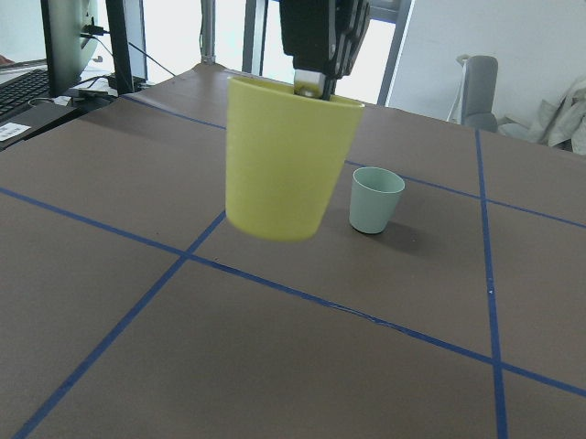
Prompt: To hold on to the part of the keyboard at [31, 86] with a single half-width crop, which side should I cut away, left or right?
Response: right

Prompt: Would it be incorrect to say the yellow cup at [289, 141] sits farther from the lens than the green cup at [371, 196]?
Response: yes

